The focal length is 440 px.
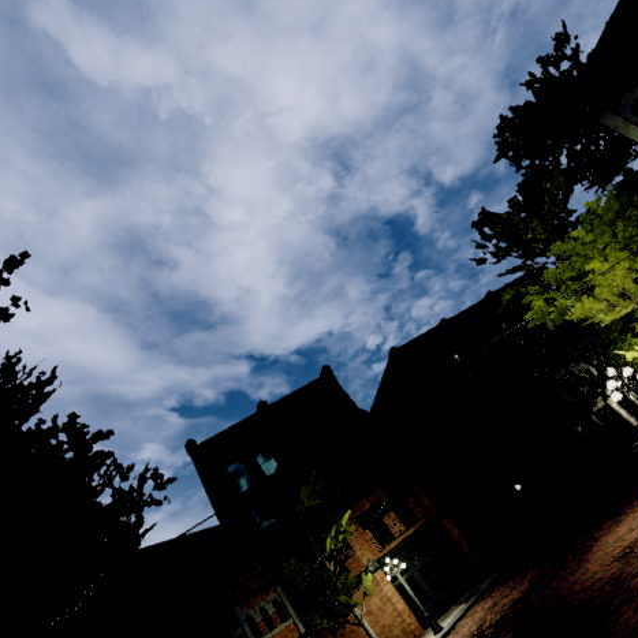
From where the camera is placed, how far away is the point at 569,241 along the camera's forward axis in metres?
13.6

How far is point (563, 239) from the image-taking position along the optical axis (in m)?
14.4

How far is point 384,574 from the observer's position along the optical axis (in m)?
21.9

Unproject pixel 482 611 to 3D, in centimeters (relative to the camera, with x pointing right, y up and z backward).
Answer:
(665, -1204, -1693)

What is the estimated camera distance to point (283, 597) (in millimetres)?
20249

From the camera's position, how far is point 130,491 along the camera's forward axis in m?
11.1

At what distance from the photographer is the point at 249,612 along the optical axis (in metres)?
18.5

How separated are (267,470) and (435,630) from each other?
12.0 m

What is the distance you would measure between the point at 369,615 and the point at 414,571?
330cm

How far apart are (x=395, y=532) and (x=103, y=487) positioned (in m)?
20.3

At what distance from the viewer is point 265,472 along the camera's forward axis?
25.3m

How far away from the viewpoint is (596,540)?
14.8 meters

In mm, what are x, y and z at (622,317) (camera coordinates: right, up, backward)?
(24249, -165, -36411)

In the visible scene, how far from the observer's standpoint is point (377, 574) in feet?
71.5

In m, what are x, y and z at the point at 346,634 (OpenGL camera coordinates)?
(1.27, -15.66, -20.06)

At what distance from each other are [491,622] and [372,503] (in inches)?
407
